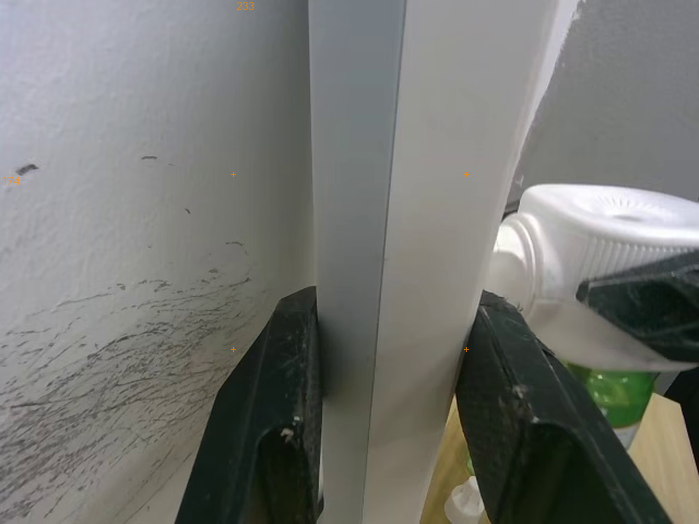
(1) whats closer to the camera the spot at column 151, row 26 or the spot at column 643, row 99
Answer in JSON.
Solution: {"estimate": "spot at column 151, row 26"}
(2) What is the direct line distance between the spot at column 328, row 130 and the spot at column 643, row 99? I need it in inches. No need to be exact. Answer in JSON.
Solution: {"estimate_in": 28}
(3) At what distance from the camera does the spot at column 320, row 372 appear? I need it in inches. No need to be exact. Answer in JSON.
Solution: {"estimate_in": 3}
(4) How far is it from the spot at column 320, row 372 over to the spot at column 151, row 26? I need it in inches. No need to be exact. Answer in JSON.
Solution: {"estimate_in": 3}
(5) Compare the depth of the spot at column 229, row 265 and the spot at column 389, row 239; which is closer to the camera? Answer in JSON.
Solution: {"estimate": "spot at column 389, row 239"}
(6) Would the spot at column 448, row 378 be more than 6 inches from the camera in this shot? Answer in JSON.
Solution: {"estimate": false}
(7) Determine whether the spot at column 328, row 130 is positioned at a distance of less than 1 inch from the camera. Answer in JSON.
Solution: {"estimate": false}
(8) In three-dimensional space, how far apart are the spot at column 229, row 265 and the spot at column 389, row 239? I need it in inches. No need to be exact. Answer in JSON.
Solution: {"estimate_in": 3}
